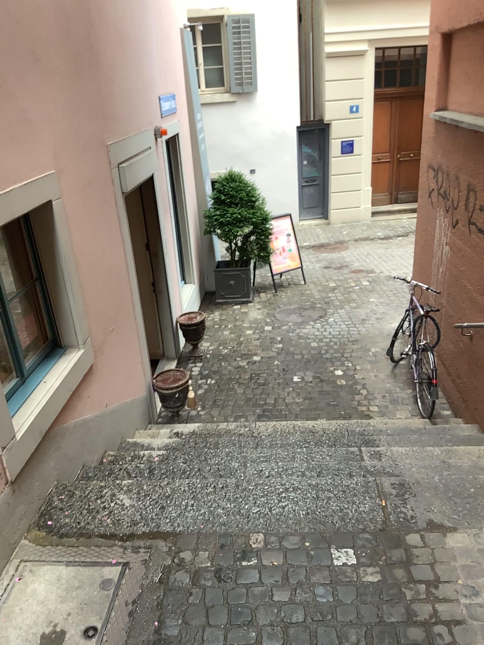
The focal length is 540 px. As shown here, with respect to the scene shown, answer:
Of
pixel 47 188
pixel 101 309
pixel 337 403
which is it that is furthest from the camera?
pixel 337 403

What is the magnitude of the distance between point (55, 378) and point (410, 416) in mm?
2948

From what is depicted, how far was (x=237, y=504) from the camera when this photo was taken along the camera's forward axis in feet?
8.91

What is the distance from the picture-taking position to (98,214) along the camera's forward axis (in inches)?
148

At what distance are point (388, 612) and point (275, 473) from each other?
113 cm

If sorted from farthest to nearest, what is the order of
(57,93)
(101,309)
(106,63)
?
(106,63) → (101,309) → (57,93)

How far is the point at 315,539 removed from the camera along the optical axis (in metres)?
2.44

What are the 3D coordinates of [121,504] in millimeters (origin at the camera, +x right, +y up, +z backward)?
(-614, -966, -2760)

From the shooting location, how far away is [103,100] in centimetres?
404

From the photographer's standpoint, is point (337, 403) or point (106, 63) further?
point (337, 403)

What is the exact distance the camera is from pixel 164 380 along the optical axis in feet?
16.2

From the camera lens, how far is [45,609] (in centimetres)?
219

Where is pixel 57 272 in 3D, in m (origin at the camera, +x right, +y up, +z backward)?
(-1.09, 0.26, -3.20)

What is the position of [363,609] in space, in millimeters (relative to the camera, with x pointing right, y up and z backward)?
(474, -1143, -2092)

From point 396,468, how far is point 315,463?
0.48 metres

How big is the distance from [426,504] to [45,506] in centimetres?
192

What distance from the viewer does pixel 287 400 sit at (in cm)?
500

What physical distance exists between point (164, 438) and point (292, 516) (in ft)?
5.70

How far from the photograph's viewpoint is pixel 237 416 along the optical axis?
472cm

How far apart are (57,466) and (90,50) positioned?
279 centimetres

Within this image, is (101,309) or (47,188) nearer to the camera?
(47,188)

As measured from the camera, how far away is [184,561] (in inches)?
93.8

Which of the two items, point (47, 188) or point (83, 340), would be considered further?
point (83, 340)
